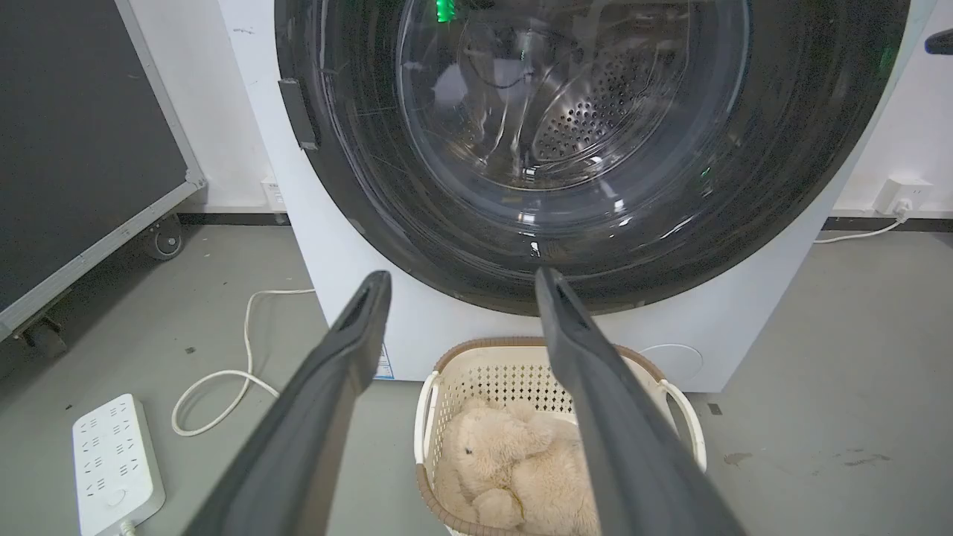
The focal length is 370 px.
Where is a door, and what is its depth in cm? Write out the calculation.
Pixel: (781, 187)
Endpoints: (308, 158), (847, 158)
Apparent size = 847 - 308 = 539 px
Physical size ≈ 47.6 cm
Depth = focal length × physical size / apparent size = 370 × 47.6 / 539 = 32.7 cm
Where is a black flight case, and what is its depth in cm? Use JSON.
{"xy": [74, 111], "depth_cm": 69.7}
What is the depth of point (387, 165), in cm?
36.1
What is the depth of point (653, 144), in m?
0.381
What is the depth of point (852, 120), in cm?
27.2
